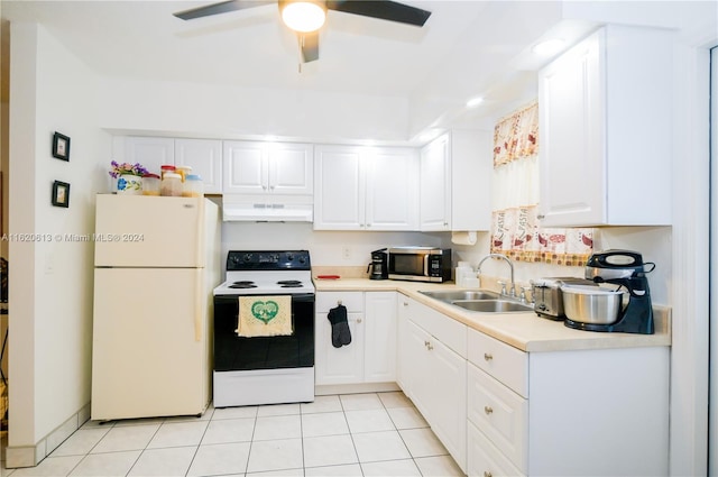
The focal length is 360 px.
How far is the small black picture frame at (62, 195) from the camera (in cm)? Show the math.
Edge pixels: (60, 181), (60, 207)
Physical span ≈ 16.0 cm
Span in pixels = 207 - 181 = 26 px
Distance from the camera = focal length × physical span / span in pixels = 360 × 16.0 / 26 = 221.5 cm
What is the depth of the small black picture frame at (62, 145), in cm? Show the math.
Edge pixels: (61, 133), (60, 160)
Physical span ≈ 16.2 cm
Span in pixels = √((61 - 60)² + (160 - 133)²) = 27 px
Distance from the camera = focal length × physical span / span in pixels = 360 × 16.2 / 27 = 216.0 cm
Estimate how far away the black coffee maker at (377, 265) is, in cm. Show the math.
Edge pixels: (378, 249), (378, 280)
Physical span ≈ 28.7 cm
Span in pixels = 280 - 249 = 31 px
Distance from the camera = focal length × physical span / span in pixels = 360 × 28.7 / 31 = 333.3 cm
